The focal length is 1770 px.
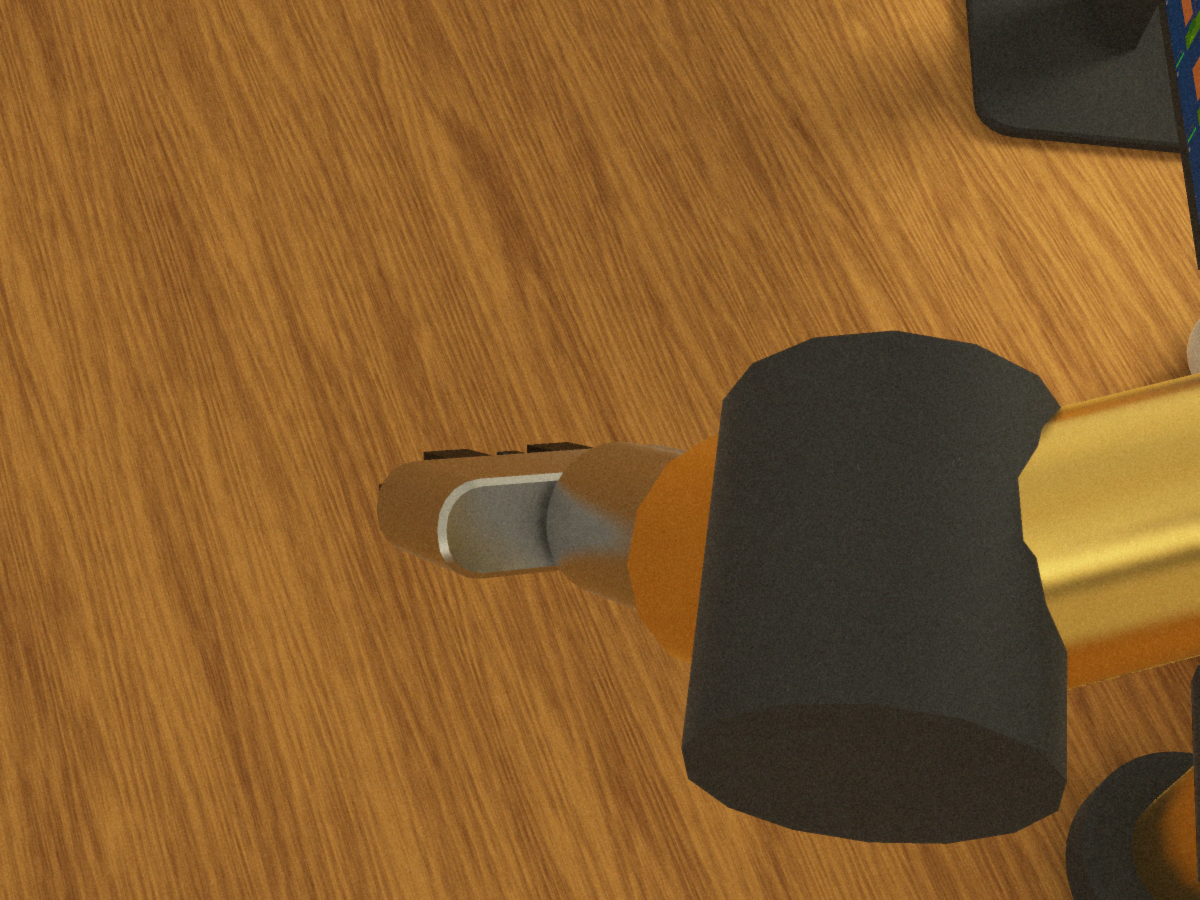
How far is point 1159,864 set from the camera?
885 millimetres

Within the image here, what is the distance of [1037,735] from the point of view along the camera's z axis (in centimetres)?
39.1

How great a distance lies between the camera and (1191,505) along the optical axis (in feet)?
1.360

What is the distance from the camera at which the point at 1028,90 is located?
1205mm

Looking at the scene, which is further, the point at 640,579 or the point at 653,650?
the point at 653,650

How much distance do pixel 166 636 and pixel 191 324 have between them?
20.4 centimetres

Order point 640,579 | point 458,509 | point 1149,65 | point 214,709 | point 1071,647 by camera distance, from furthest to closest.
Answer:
1. point 1149,65
2. point 214,709
3. point 458,509
4. point 640,579
5. point 1071,647

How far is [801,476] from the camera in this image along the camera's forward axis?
416mm

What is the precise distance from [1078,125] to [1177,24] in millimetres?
142

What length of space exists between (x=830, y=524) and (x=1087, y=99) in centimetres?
88.5

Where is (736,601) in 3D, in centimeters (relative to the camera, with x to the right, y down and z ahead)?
(3.2, 3.5, 41.2)

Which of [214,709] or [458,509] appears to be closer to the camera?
[458,509]

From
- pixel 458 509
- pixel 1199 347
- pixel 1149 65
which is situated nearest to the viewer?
pixel 458 509

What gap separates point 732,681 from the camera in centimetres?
40.1

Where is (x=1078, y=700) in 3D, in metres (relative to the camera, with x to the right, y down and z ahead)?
(0.269, 0.141, 0.994)

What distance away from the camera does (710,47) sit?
3.976 ft

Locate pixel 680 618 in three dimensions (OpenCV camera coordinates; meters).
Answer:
(0.021, 0.045, 0.468)

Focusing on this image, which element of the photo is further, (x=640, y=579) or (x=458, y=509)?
(x=458, y=509)

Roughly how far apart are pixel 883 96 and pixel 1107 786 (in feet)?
1.653

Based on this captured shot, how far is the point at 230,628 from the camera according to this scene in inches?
38.18

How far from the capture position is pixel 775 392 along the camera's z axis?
43.7 centimetres

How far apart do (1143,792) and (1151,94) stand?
51.7cm

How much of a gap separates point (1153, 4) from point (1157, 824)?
586 millimetres
